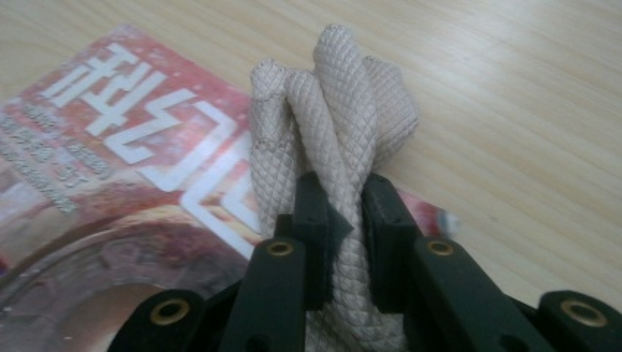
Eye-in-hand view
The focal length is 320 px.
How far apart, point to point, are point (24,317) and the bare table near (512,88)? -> Around 21.7 cm, point to point.
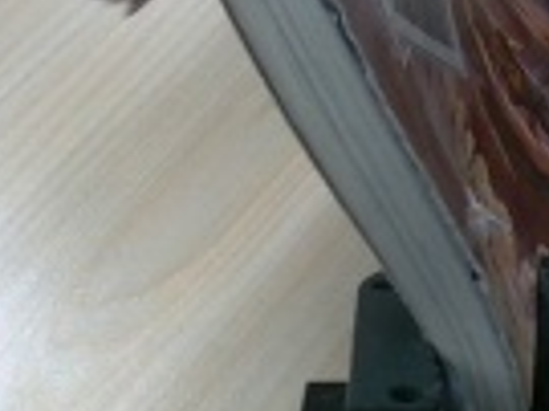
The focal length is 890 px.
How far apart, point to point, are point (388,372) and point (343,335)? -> Around 11.0 cm, point to point.
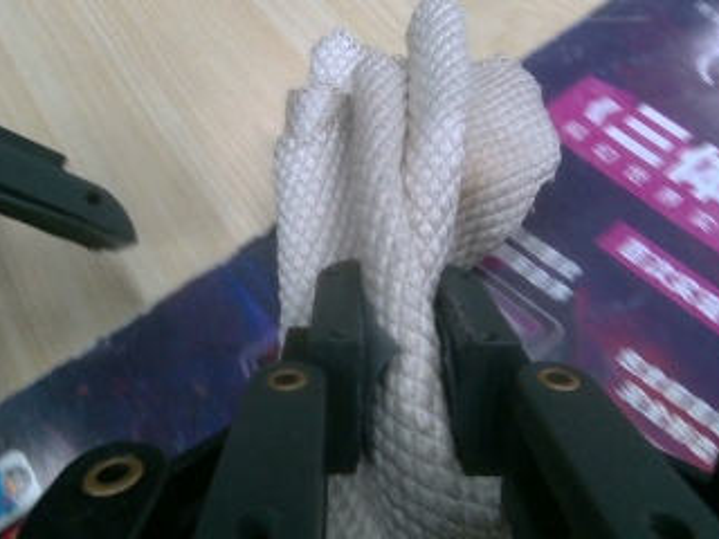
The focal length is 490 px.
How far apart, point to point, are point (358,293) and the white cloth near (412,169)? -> Around 2.4 cm, point to point.
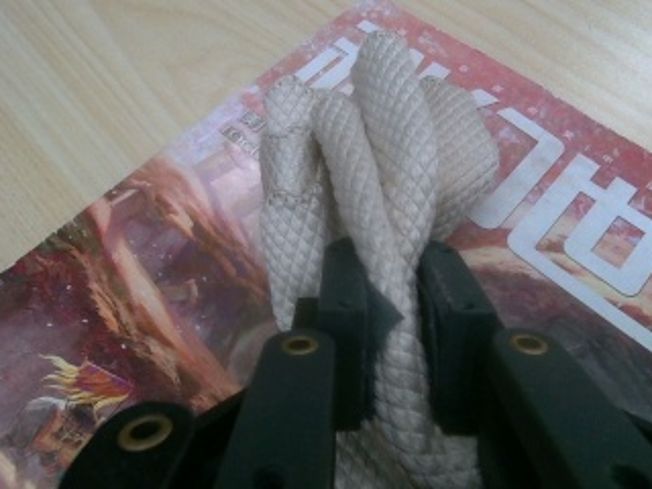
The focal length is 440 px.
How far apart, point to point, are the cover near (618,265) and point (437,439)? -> Around 7.8 cm, point to point.
